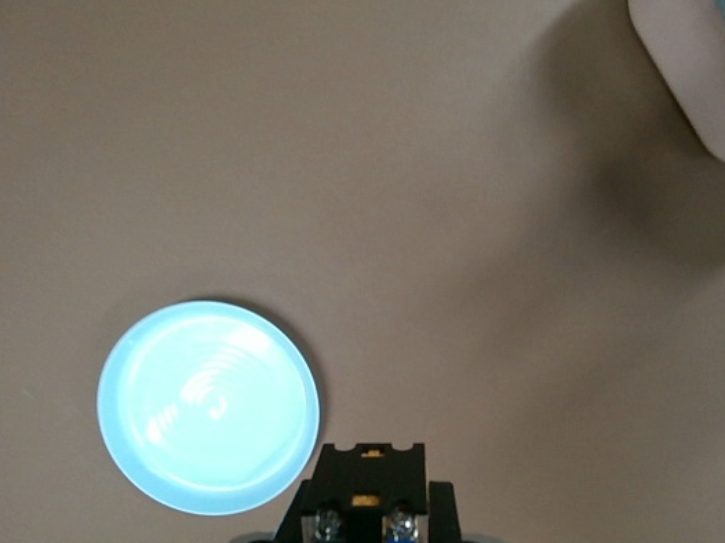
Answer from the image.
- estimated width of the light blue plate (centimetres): 18.4
